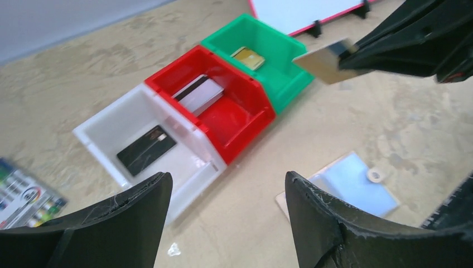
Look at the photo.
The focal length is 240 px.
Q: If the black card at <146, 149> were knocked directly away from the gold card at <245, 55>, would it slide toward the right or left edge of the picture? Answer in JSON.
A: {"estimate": "left"}
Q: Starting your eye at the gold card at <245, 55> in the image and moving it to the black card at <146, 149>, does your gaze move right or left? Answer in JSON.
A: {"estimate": "left"}
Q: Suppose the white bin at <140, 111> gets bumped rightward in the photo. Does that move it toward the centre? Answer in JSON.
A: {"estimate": "yes"}
